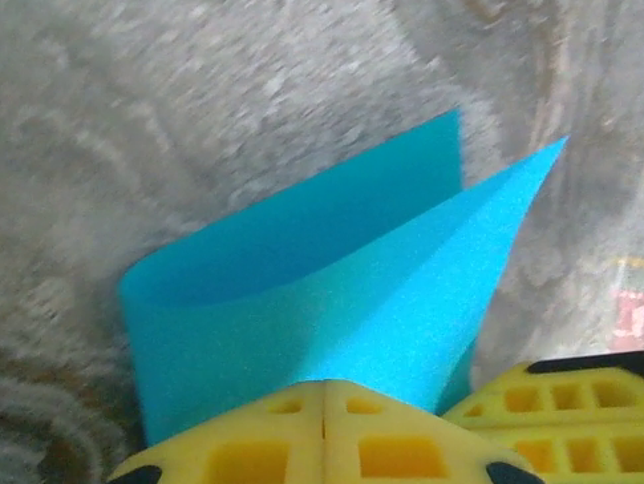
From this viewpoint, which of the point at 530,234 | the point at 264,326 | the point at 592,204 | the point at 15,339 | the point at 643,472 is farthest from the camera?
the point at 592,204

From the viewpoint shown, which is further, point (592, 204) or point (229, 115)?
point (592, 204)

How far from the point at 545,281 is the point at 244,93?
0.152m

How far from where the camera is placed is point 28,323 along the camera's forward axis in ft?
0.230

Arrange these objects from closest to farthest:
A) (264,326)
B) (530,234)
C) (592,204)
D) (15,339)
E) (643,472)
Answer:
(15,339)
(264,326)
(643,472)
(530,234)
(592,204)

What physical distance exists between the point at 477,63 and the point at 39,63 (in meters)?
0.104

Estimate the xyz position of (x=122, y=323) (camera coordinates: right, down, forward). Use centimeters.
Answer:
(-3.1, 1.3, 8.0)

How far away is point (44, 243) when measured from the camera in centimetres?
6.9

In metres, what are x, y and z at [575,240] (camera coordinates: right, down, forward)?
(0.101, -0.001, 0.209)

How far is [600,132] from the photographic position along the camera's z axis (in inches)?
7.90

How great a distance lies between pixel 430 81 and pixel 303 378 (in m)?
0.072

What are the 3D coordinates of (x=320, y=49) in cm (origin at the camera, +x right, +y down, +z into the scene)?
(0.0, -3.5, 9.4)

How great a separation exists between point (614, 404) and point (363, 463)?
112mm

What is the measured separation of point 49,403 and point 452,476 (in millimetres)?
56

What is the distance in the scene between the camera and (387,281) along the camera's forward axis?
0.367 ft

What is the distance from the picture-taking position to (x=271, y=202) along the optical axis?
0.094 metres

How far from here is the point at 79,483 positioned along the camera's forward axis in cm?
8.2

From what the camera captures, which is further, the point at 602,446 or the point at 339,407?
the point at 602,446

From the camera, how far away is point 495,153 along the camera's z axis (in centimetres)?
14.8

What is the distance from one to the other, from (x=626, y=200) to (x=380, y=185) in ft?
0.601

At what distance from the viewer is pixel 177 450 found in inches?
2.67

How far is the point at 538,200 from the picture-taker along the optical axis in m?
0.174

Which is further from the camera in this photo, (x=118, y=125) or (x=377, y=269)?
(x=377, y=269)
